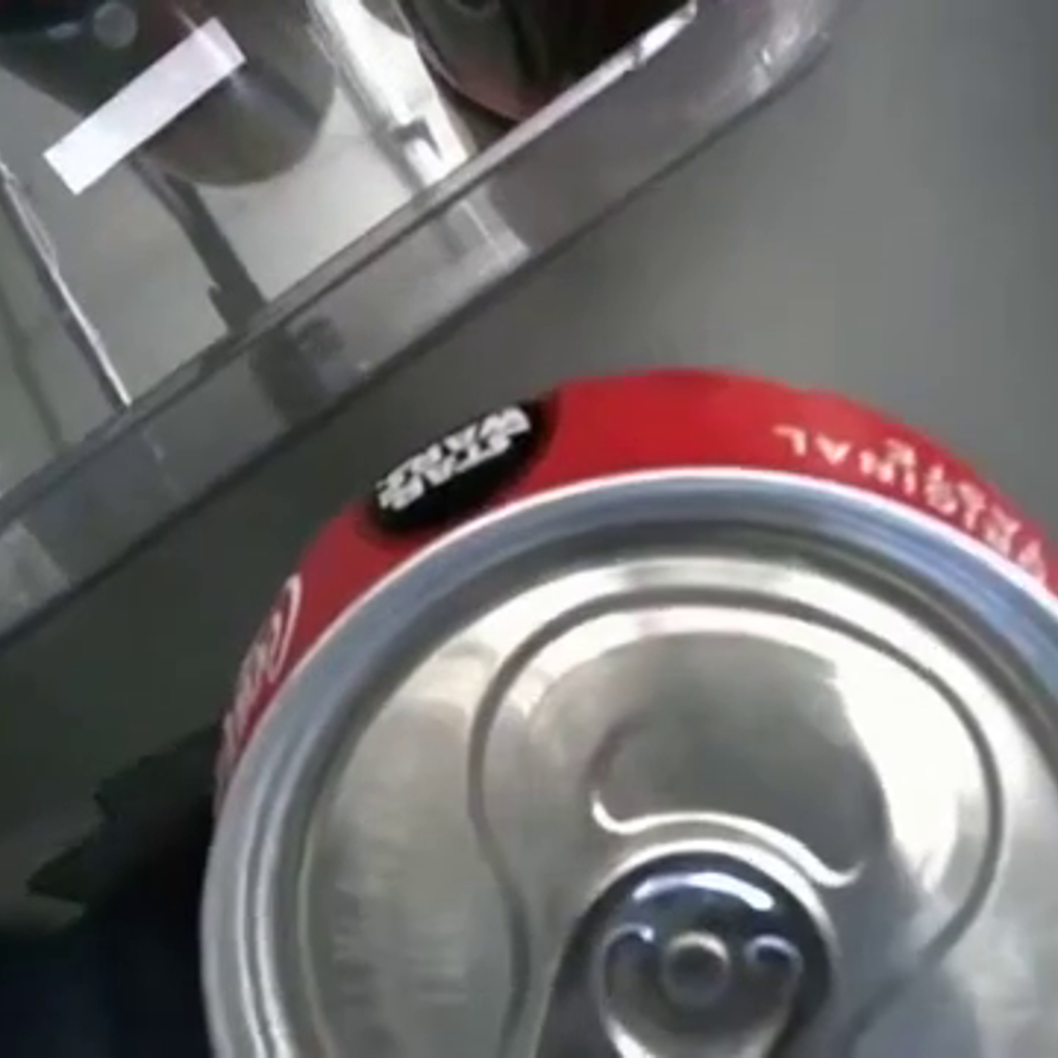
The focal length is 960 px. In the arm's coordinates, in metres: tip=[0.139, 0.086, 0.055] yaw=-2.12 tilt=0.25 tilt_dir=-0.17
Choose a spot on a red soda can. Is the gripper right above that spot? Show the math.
Red soda can: pixel (715, 768)
Spot straight below the gripper: (651, 698)
Offset right in the picture ≈ 0.004 m
Offset up in the picture ≈ 0.008 m (measured parallel to the ground, though from here the point appears below the landing spot)
Picture right, in the arm's axes = (cos(yaw), sin(yaw)) = (cos(-2.12), sin(-2.12)) = (-0.522, -0.853)
Picture up, in the arm's axes = (-sin(yaw), cos(yaw)) = (0.853, -0.522)
Move = offset right * picture right + offset up * picture up = 0.004 * (-0.522, -0.853) + 0.008 * (0.853, -0.522) = (0.005, -0.008) m
Goal = tip + move = (0.139, 0.086) + (0.005, -0.008) = (0.144, 0.078) m
Distance to move = sqrt(0.005^2 + (-0.008)^2) = 0.009 m
Lined up (within 0.02 m)? 0.009 < 0.02, so yes
